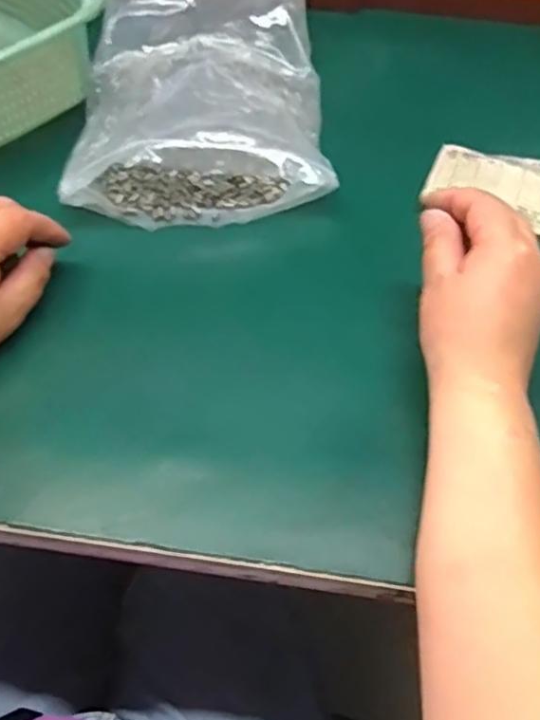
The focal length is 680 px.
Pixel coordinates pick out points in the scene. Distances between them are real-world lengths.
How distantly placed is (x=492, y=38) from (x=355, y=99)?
144mm

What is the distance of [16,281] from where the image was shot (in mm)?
425

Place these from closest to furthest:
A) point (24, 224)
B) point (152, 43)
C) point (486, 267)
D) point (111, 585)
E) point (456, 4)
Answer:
point (486, 267), point (24, 224), point (111, 585), point (152, 43), point (456, 4)

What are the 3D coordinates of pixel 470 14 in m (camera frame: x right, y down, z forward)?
(0.196, -0.331, 0.709)

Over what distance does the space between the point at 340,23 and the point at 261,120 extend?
25.0 centimetres

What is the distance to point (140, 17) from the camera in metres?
0.601

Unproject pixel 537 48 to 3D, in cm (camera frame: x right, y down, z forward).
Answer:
(26.7, -30.4, 71.7)

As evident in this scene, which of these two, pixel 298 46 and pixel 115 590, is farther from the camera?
pixel 298 46

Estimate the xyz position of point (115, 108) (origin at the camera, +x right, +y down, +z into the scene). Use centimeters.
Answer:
(-11.7, -18.7, 55.2)

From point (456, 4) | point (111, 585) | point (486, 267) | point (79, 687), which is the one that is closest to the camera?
point (486, 267)

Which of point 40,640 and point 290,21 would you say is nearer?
point 40,640

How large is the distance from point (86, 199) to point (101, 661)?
34.4 cm

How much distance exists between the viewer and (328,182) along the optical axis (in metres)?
0.497

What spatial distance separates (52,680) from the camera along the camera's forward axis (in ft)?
1.623

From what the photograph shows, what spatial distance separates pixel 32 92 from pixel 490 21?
0.449 metres

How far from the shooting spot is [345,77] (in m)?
0.723

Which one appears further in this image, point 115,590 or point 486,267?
point 115,590

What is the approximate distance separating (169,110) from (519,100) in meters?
0.403

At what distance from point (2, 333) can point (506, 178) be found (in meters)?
0.367

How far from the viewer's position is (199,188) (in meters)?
0.520

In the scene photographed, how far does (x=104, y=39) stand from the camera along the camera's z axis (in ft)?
1.976

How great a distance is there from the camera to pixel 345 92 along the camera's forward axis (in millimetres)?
730

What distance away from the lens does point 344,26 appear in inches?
27.61
